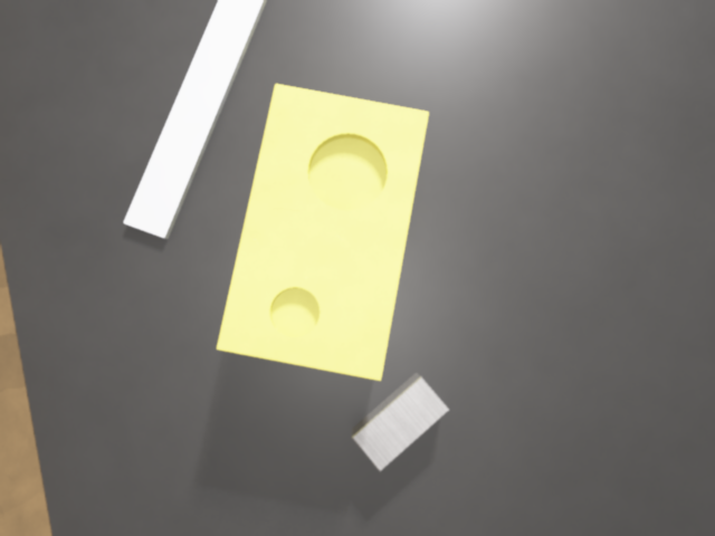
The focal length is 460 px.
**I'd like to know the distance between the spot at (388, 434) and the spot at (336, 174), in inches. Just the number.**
6

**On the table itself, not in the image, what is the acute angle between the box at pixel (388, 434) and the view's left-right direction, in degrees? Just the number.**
40

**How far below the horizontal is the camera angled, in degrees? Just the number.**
83

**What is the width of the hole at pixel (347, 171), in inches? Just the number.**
2

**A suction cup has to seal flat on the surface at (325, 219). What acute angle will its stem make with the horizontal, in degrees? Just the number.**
90

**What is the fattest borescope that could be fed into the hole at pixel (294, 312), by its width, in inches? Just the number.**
1

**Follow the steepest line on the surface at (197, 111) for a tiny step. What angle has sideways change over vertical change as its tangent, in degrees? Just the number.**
90

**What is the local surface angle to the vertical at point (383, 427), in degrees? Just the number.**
90

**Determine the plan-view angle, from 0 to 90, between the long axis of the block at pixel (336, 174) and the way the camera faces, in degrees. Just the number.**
8

